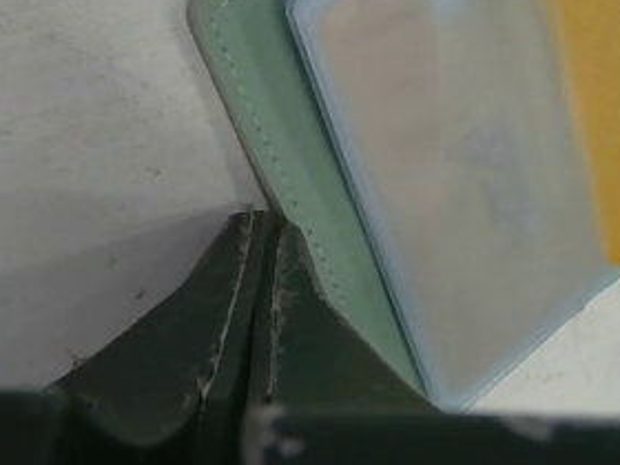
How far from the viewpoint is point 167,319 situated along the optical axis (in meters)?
0.099

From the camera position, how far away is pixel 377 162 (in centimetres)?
15.7

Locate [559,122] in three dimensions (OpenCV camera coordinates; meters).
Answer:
(0.050, -0.022, 0.173)

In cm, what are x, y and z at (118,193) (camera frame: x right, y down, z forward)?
(-3.1, -0.6, 13.9)

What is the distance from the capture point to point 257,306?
10.4 centimetres

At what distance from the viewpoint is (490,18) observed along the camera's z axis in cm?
15.8

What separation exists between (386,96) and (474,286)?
4.7 centimetres

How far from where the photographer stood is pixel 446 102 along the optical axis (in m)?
0.159

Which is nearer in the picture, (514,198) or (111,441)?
(111,441)

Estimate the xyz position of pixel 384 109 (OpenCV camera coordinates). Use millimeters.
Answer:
(13, -22, 154)

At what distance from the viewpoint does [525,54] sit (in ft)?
0.539

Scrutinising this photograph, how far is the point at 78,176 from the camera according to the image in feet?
0.442

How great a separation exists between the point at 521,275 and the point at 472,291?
0.013m

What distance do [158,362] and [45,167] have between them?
0.056 m

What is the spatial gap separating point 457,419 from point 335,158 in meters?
0.122

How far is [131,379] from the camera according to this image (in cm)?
8.2

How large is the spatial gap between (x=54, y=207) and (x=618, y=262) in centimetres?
12.3

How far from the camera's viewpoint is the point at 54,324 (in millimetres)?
142

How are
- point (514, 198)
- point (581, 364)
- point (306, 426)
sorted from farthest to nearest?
point (581, 364) > point (514, 198) > point (306, 426)

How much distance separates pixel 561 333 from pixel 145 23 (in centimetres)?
12.2

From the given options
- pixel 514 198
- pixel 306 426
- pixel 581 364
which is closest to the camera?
pixel 306 426

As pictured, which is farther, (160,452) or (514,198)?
(514,198)

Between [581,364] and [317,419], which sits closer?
[317,419]
